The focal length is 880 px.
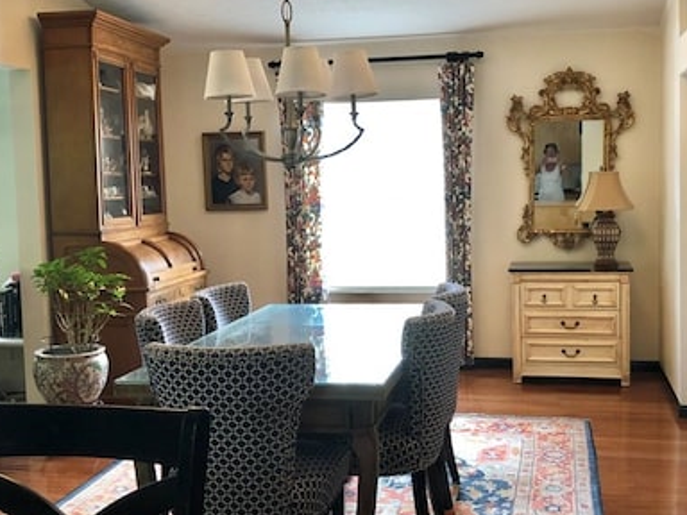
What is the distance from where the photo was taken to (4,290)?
575 centimetres

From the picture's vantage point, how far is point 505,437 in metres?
4.75

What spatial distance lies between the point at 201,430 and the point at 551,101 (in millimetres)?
5251

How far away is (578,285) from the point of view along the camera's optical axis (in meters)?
5.82

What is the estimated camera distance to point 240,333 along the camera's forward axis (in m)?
3.63

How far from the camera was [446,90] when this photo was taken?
616cm

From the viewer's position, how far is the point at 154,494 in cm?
134

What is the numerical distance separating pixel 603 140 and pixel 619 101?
284mm

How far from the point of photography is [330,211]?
662 cm

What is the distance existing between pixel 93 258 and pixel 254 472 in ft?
8.51

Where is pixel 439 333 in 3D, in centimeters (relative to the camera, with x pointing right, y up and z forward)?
(34, -27, 316)

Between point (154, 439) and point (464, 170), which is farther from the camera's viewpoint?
point (464, 170)

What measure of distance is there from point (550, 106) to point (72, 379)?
3.62m

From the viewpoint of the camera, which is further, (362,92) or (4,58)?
(4,58)

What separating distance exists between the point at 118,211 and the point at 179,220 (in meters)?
1.23

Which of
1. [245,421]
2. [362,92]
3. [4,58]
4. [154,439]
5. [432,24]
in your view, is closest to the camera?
[154,439]

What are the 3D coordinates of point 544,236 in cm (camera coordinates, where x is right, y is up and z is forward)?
(143, 15, 622)

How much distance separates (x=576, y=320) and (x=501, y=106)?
1600 millimetres

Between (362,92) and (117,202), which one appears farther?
(117,202)

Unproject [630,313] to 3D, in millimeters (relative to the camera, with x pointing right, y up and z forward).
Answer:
(1994, -391, 6086)

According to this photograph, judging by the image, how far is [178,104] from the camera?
670 cm

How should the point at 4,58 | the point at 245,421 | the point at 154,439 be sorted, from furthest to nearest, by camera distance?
the point at 4,58, the point at 245,421, the point at 154,439

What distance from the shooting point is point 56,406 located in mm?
1381
